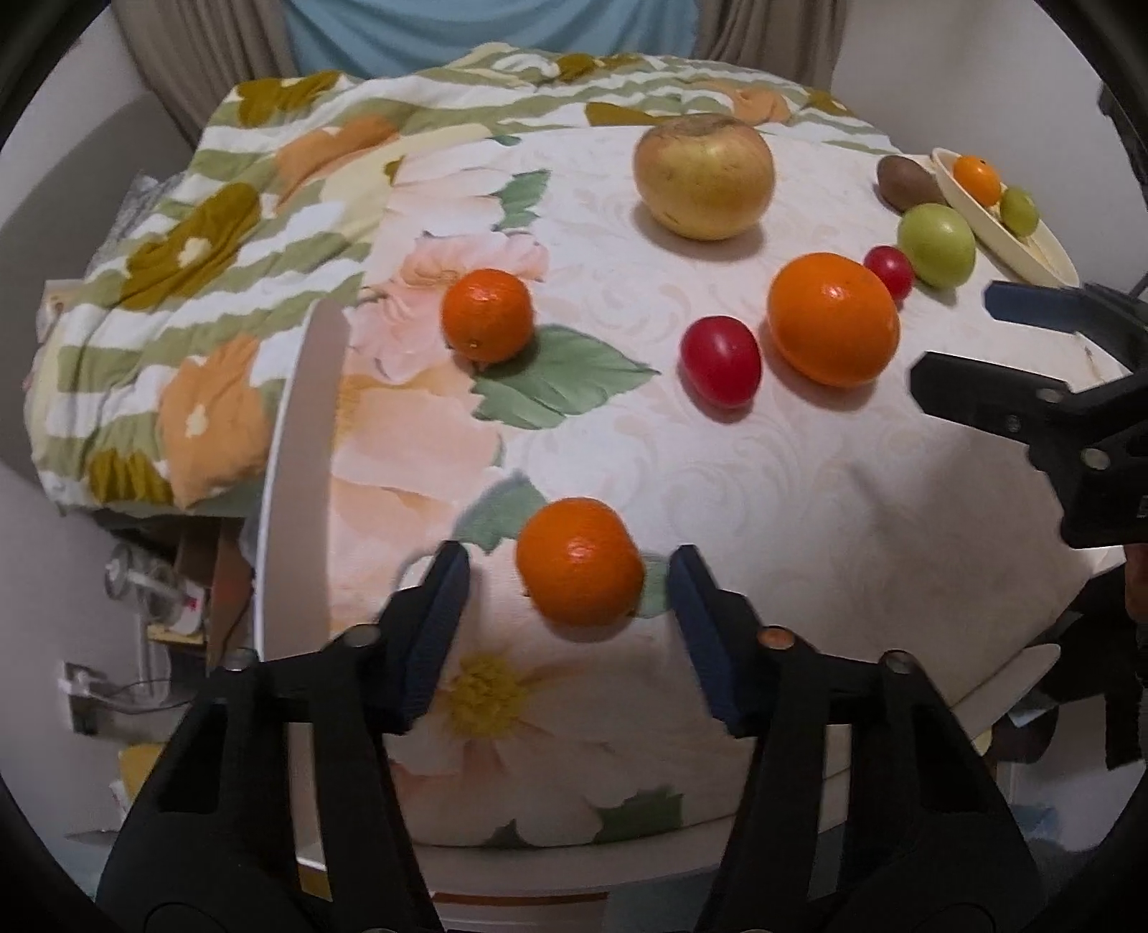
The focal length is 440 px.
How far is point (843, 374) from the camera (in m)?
0.142
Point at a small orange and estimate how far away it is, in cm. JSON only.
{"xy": [580, 560], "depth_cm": 10.6}
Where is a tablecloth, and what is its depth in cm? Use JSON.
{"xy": [718, 460], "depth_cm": 15.1}
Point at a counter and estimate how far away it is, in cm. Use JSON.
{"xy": [826, 503], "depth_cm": 14.1}
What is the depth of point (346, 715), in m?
0.054
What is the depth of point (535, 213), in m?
0.219
